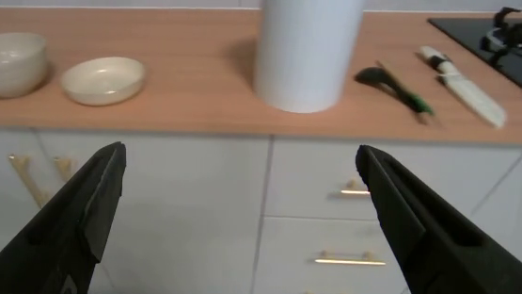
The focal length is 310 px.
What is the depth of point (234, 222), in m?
0.647
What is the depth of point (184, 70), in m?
0.552
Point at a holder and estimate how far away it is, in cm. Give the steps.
Position in the image: (310, 48)
Endpoints: (257, 44), (351, 54)
Apparent size = sqrt((351 - 257)**2 + (54 - 44)**2) = 95 px
Real size ~ 13.1 cm
Depth = focal length * real size / apparent size = 310 * 13.1 / 95 = 42.7 cm
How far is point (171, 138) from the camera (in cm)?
48.2
